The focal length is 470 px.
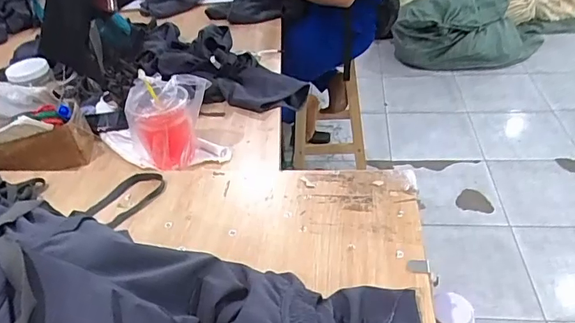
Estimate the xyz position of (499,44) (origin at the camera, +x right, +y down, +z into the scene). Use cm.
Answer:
(103.7, -57.4, 230.4)

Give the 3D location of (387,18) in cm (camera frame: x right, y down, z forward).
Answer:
(29.5, -42.3, 138.9)

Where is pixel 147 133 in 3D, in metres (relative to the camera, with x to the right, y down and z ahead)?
(-0.251, -0.051, 0.847)

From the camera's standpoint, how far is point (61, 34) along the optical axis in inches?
34.48

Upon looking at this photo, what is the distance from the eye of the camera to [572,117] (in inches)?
79.58

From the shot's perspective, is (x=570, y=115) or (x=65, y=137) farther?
(x=570, y=115)

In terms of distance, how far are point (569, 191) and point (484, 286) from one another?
55.7cm

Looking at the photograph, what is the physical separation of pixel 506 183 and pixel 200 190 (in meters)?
1.409

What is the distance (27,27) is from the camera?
1529mm

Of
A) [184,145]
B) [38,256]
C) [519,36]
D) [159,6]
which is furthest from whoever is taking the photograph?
[519,36]

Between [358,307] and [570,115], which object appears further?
[570,115]

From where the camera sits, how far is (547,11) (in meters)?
2.523

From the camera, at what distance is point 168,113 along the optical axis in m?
0.833

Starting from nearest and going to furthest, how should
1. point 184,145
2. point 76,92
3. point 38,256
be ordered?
point 38,256 → point 184,145 → point 76,92

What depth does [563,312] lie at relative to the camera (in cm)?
137.8

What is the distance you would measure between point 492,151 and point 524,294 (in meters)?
0.696

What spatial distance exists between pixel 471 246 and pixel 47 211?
137.5 cm

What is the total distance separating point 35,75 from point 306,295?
89.3cm

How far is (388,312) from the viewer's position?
563 millimetres

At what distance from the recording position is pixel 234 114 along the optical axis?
3.424 ft

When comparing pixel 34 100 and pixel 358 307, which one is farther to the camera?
pixel 34 100

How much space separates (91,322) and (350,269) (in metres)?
0.342

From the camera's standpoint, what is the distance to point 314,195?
0.753 m
